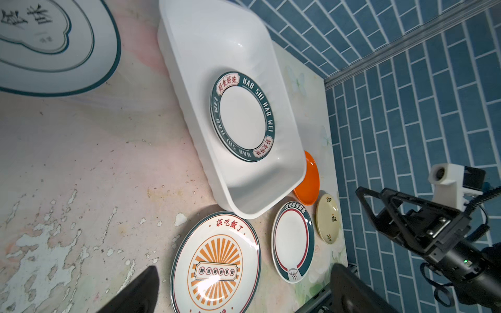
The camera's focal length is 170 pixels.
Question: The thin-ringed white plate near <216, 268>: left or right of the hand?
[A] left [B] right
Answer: [A]

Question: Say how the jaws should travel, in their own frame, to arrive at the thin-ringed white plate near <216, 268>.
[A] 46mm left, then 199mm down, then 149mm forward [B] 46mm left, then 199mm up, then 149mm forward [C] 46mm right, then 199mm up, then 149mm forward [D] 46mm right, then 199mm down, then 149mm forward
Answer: [A]

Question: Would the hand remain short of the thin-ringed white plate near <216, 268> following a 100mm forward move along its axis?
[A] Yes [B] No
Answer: [A]

